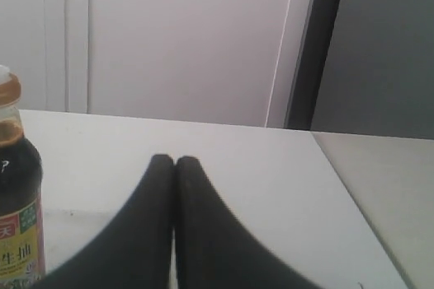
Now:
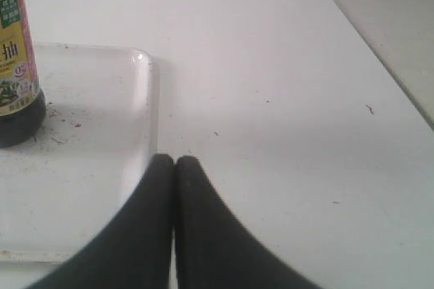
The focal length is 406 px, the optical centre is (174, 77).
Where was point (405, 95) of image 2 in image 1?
[394, 270]
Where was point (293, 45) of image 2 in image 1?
[286, 208]
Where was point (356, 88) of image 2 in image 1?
[347, 261]
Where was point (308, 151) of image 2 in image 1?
out of view
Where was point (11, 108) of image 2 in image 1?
out of view
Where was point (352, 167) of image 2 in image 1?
out of view
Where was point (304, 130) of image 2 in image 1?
out of view
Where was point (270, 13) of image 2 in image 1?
[263, 169]
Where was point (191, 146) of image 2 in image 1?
out of view
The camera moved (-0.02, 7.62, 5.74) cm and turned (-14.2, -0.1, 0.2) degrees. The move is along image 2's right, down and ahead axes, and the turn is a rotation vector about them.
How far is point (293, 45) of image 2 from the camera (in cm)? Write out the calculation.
Same point in image 1: (286, 208)
Lens distortion: small
Corrected for the turn = (286, 208) rotated by (14.2, 0.1, -0.2) degrees = (282, 103)
Parallax in y = 103 - 45 = 58 px
Pixels from centre = 103 - 77 = 26 px
Depth = (focal length * move down - pixels from centre * move ahead) / parallax = (406 * 7.62 - 26 * 5.74) / 58 = (3093.72 - 149.24) / 58 = 2944.48 / 58 = 50.8 cm
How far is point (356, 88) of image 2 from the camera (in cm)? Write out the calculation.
Same point in image 1: (347, 261)
Lens distortion: small
Corrected for the turn = (347, 261) rotated by (14.2, 0.1, -0.2) degrees = (335, 149)
Parallax in y = 149 - 88 = 61 px
Pixels from centre = 149 - 77 = 72 px
Depth = (focal length * move down - pixels from centre * move ahead) / parallax = (406 * 7.62 - 72 * 5.74) / 61 = (3093.72 - 413.28) / 61 = 2680.44 / 61 = 43.9 cm
